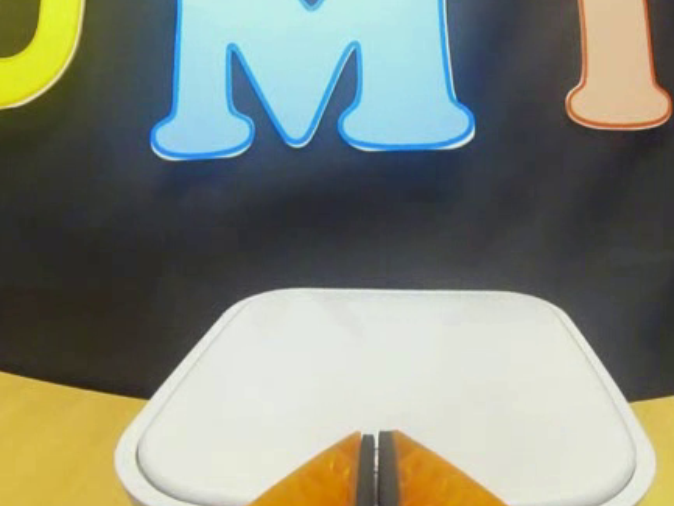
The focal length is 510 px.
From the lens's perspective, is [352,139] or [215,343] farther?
[352,139]

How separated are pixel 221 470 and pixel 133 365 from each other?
0.502 m

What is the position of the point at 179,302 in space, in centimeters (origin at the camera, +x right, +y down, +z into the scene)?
(-18.6, 6.8, 56.3)

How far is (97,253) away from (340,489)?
52.0 centimetres

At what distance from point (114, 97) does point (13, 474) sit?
1.638ft

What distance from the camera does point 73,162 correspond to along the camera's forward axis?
51.5 centimetres

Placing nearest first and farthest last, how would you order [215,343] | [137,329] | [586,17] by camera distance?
1. [215,343]
2. [586,17]
3. [137,329]

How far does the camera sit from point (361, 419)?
0.186 m

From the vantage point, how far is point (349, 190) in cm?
52.5

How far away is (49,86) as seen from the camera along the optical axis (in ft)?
1.593

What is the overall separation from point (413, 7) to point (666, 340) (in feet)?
1.938

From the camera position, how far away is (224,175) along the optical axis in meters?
0.519

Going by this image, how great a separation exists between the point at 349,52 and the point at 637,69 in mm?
351

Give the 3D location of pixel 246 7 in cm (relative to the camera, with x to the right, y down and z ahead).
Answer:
(-10.2, -29.4, 46.2)

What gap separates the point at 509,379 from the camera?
0.212 metres

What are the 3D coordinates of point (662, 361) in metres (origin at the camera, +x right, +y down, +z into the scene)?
(0.456, 0.184, 0.578)

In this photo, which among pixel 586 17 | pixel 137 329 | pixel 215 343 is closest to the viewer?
pixel 215 343

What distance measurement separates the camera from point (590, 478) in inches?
5.33

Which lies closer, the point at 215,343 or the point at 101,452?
the point at 215,343

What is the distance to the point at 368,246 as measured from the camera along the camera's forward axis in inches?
21.40

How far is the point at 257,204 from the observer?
0.529 metres

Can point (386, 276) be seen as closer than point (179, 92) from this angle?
No

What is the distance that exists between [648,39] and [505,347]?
0.510 m
